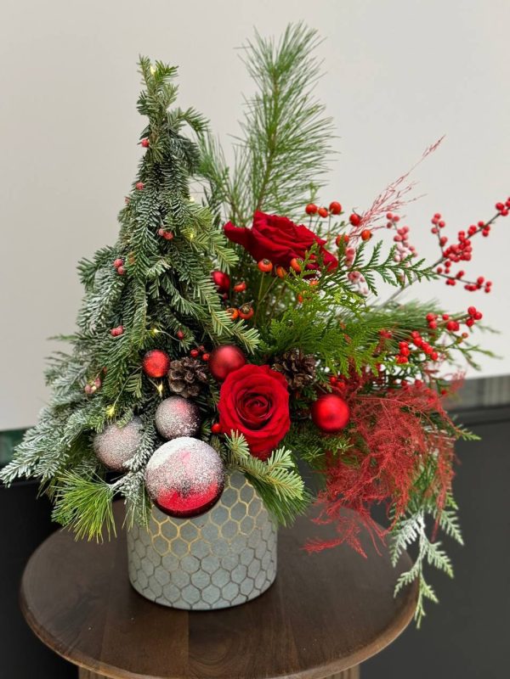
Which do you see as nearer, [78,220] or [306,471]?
[306,471]

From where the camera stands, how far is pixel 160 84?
27.4 inches

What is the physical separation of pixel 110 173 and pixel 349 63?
44 centimetres

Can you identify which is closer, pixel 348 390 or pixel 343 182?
pixel 348 390

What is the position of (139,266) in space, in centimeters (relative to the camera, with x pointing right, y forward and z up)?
(-12, 70, 7)

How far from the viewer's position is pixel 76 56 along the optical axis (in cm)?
101

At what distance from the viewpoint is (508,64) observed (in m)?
1.25

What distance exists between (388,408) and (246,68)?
2.07ft

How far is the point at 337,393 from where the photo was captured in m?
0.74

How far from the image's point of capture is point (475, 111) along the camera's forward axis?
4.09 ft

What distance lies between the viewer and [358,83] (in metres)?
1.17

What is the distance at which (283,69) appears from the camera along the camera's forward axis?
0.81 meters

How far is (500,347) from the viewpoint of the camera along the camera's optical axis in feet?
4.48

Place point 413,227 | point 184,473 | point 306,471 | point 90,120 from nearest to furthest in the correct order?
1. point 184,473
2. point 306,471
3. point 90,120
4. point 413,227

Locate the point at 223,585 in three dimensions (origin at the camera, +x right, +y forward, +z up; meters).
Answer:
(-0.03, 0.74, -0.26)

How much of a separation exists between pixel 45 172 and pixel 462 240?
0.61 metres

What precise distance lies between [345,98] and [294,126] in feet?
1.30

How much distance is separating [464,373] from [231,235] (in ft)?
1.14

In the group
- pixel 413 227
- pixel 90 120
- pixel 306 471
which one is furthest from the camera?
pixel 413 227

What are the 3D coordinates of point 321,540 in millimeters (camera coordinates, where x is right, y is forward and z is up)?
(86, 899, -258)

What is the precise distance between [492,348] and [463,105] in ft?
1.50

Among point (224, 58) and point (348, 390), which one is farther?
point (224, 58)

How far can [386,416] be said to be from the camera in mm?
707
